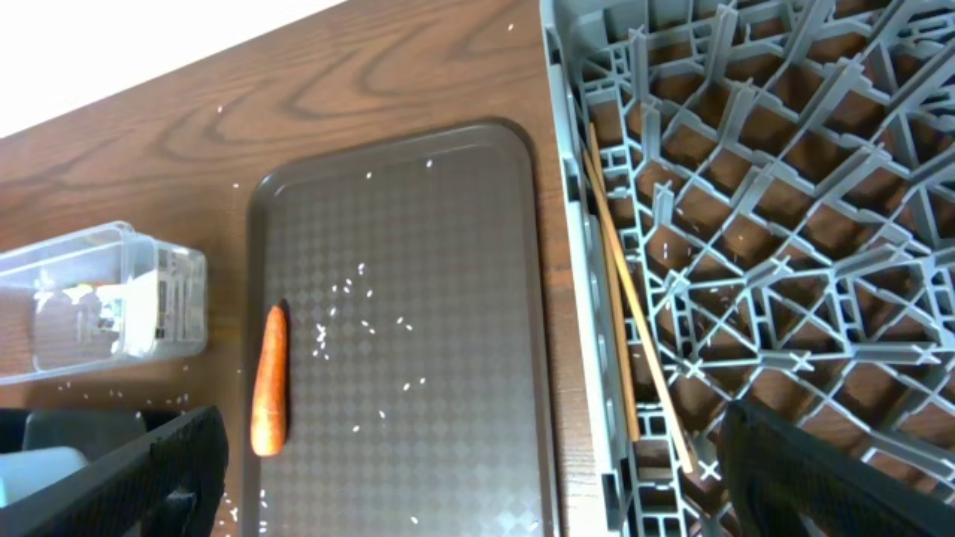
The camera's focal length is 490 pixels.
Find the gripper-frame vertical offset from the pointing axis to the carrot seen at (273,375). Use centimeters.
down by 21.0
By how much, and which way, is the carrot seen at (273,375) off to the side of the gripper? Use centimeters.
left by 18.8
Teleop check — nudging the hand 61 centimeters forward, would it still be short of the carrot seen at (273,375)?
nope
